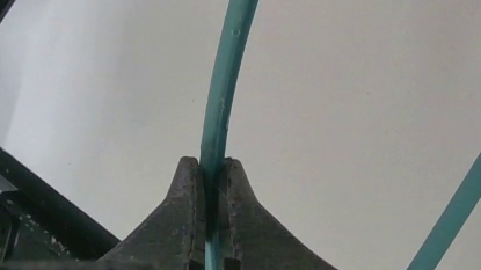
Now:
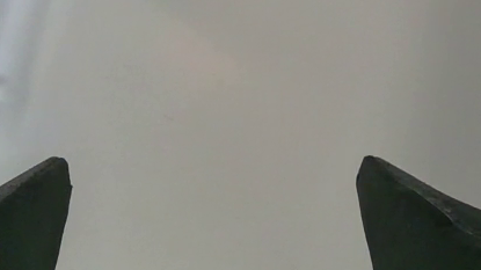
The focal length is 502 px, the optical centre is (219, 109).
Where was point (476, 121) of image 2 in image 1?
out of view
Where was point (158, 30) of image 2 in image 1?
out of view
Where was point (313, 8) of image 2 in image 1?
out of view
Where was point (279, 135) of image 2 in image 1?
out of view
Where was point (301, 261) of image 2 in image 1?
out of view
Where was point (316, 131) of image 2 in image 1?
out of view
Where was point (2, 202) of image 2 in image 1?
on the gripper
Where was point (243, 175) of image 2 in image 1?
out of view
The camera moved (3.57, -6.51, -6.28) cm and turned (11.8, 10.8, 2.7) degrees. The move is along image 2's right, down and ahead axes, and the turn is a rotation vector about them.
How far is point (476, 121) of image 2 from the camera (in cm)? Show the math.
In image 1: out of view, so can't triangulate
Depth by eye: about 31.4 cm
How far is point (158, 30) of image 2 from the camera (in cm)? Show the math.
In image 1: out of view, so can't triangulate
Depth by eye: about 42.8 cm
